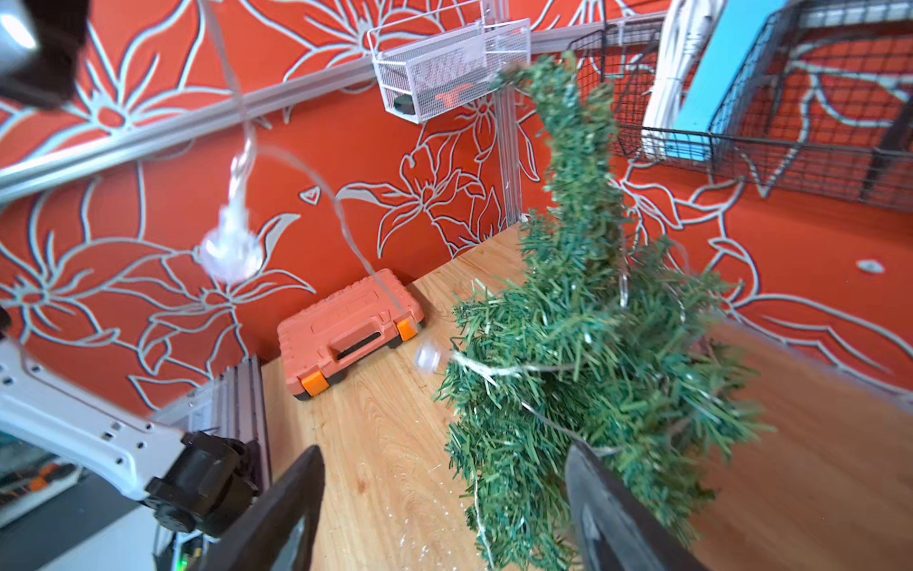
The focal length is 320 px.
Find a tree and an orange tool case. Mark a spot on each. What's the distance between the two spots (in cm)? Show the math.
Tree: at (604, 369), depth ≈ 17.1 cm
Orange tool case: at (331, 334), depth ≈ 62.0 cm
Difference in the image plane ≈ 31.4 cm
Depth difference = 62.0 − 17.1 = 44.9 cm
Straight-line distance = √(difference in the image plane² + depth difference²) = √(31.4² + 44.9²) = 54.8 cm
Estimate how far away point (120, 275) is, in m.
0.537
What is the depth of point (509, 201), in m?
0.895
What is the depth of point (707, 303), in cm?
19.8
